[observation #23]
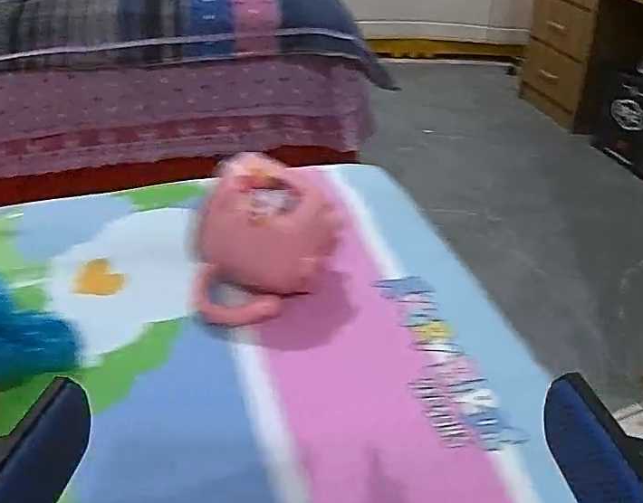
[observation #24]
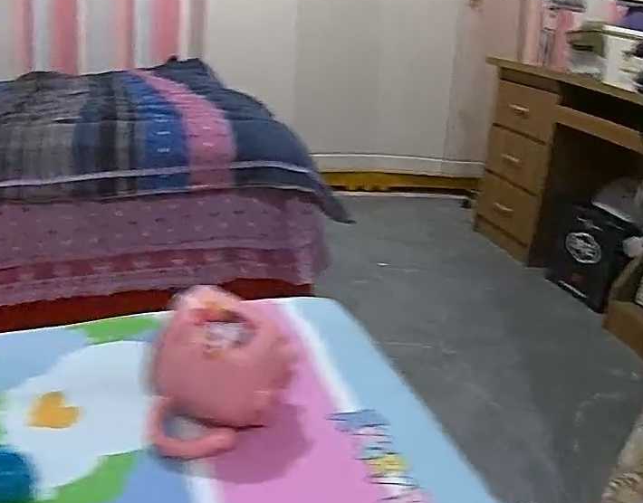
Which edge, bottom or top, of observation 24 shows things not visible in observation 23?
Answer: top
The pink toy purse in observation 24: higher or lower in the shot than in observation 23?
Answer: lower
